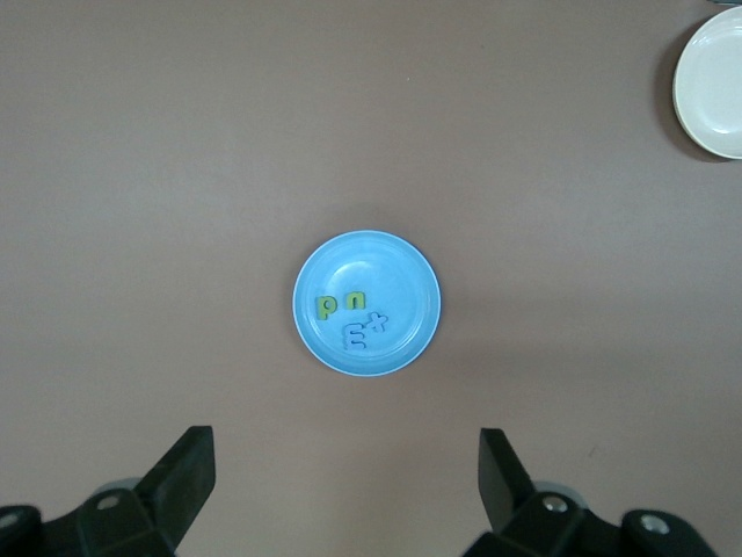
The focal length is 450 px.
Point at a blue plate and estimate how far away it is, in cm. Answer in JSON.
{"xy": [366, 293], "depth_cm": 62.8}
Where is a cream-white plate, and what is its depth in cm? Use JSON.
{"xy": [707, 87], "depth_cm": 62.3}
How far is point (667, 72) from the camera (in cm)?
62.3
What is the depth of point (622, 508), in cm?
67.5
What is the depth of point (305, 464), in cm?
65.2
